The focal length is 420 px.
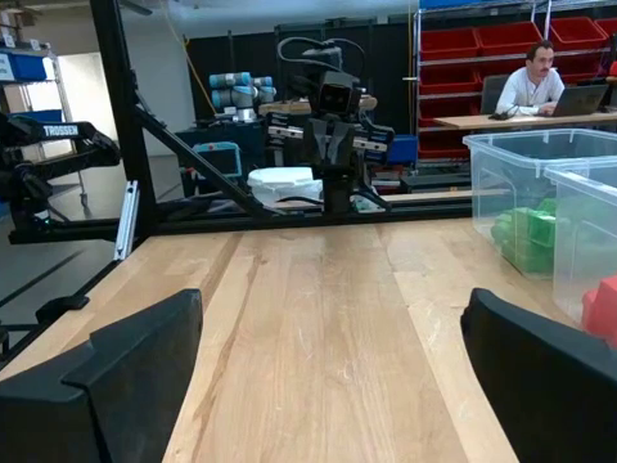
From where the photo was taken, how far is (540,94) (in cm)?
339.4

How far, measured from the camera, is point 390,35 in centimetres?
444.1

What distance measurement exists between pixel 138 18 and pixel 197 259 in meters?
4.80

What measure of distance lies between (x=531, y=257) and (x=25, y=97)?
4.28 m

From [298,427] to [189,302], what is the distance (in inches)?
9.67

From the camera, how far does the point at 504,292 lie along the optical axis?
0.48 meters

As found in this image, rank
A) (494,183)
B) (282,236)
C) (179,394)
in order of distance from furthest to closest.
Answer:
(282,236) → (494,183) → (179,394)

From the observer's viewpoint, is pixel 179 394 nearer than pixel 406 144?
Yes

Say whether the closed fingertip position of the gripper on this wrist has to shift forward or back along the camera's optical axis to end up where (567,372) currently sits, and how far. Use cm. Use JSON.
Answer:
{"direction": "back", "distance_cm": 3.8}

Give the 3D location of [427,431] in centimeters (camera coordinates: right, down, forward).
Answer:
(8.4, 14.2, 29.5)

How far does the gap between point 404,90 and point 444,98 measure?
0.43 metres

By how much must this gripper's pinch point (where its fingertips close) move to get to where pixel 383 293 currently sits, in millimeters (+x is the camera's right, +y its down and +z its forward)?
(82, 55, 387)

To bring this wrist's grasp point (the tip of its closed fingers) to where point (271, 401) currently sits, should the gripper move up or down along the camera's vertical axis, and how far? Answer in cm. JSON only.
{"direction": "down", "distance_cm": 11.8}

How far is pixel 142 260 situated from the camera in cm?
64.4

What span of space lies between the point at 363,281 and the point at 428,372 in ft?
0.62

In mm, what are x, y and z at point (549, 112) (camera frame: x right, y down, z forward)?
(1838, -907, 3208)

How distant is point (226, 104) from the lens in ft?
9.39

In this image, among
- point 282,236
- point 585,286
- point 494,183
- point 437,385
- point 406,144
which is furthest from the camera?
point 406,144

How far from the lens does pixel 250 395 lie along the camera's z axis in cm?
33.9

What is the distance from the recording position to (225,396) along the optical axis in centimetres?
33.8

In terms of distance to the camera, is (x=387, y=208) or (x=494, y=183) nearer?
(x=494, y=183)

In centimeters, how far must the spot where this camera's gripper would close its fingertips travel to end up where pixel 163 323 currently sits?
4.6

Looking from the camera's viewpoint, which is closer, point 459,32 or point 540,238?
point 540,238

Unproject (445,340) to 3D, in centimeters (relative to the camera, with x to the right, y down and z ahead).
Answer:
(13.0, 10.4, 39.9)

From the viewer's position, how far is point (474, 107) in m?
4.34

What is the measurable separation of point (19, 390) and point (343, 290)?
46.6cm

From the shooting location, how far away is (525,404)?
0.08m
